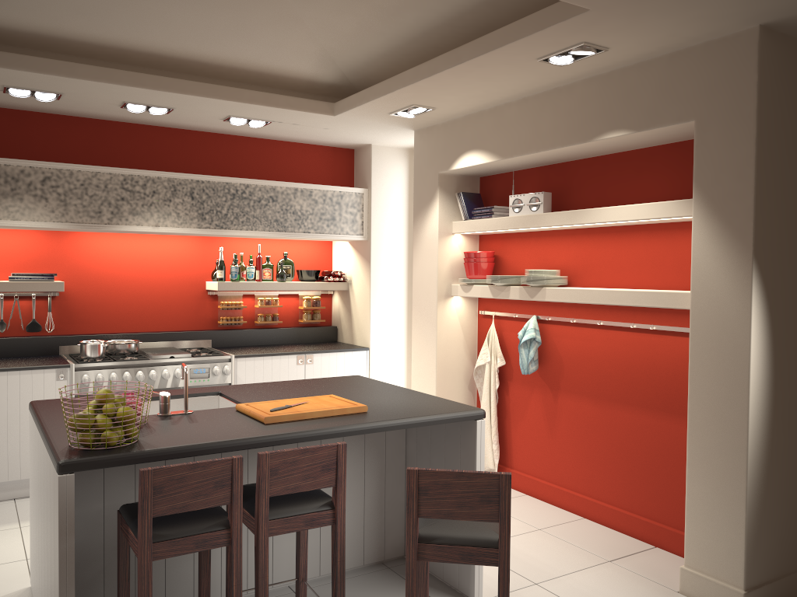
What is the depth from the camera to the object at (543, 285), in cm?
508.5
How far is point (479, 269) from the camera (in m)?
5.688
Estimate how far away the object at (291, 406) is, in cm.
349.1
